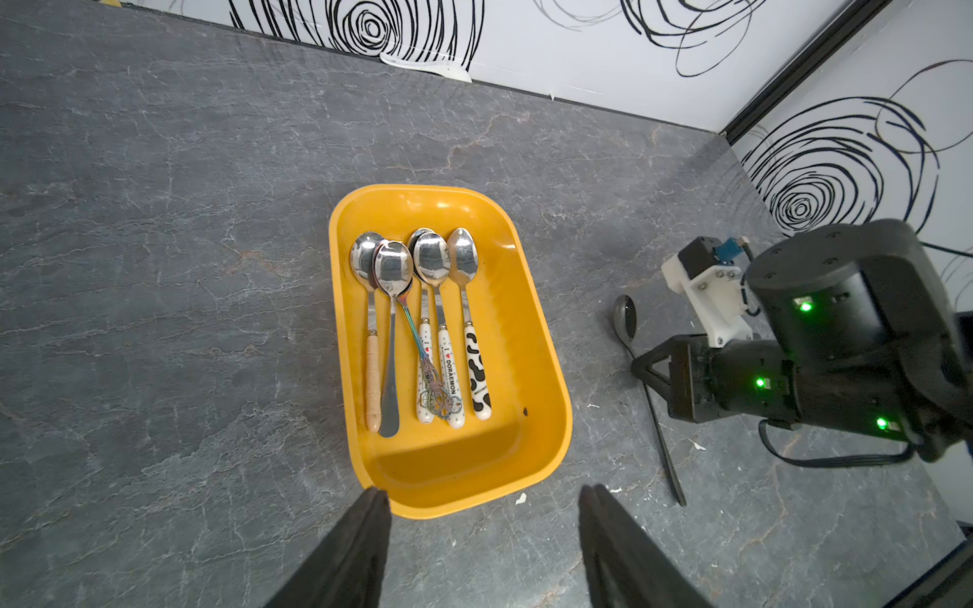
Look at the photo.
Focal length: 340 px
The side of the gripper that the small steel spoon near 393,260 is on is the left.
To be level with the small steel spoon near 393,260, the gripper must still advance 24 centimetres.
